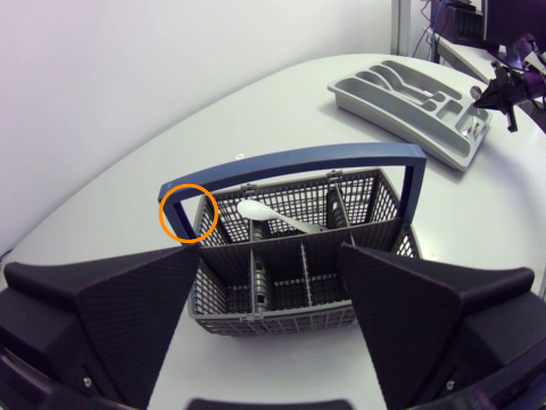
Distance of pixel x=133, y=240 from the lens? 423 millimetres
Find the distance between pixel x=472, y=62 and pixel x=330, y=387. 1225 millimetres
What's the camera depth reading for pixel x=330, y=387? 244 millimetres
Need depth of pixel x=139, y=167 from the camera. 555 millimetres
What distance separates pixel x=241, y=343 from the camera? 295 millimetres
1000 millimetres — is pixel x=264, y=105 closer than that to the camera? Yes
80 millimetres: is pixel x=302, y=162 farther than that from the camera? Yes
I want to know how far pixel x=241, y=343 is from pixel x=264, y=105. 552 millimetres
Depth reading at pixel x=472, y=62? 723 millimetres
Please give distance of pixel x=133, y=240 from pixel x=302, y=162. 387 millimetres
